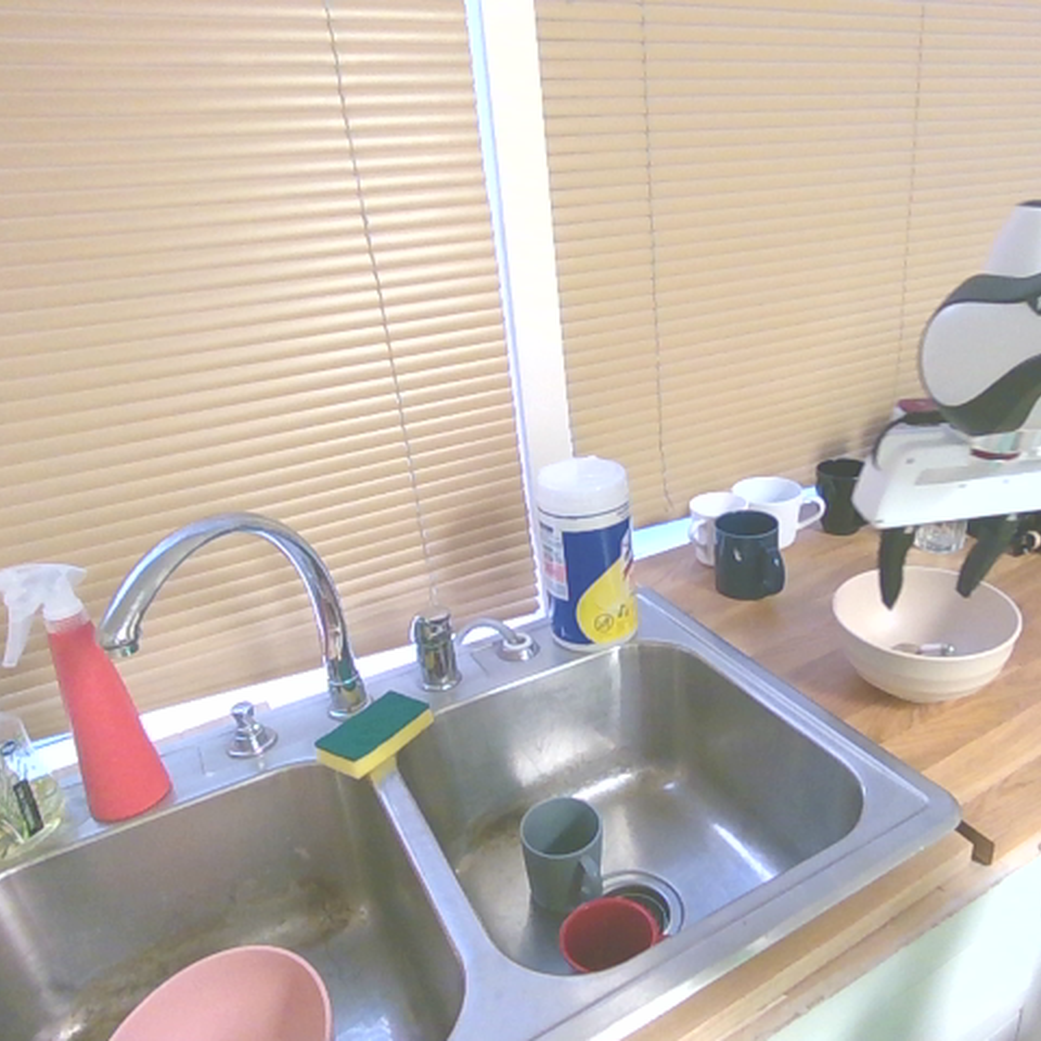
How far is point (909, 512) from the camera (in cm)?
70.7
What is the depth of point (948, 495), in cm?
70.9
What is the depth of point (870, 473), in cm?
69.9
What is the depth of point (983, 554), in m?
0.780
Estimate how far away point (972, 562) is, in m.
0.795
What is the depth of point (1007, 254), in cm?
61.5
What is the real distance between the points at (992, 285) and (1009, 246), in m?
0.112
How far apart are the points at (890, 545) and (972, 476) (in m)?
0.091
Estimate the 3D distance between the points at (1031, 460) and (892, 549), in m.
0.134
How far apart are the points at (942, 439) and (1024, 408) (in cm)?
15.3
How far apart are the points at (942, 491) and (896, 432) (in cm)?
7.1
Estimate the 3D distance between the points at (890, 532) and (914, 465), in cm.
8.6
